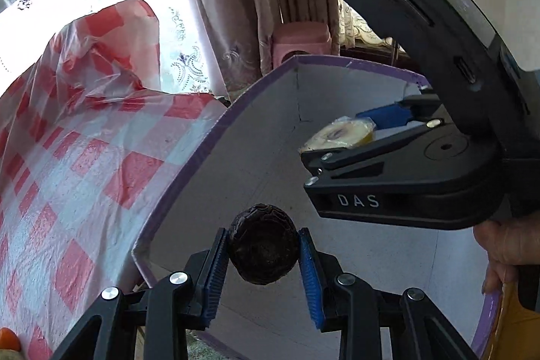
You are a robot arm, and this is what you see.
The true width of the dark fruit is 0.036 m.
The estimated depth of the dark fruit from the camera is 0.106 m.
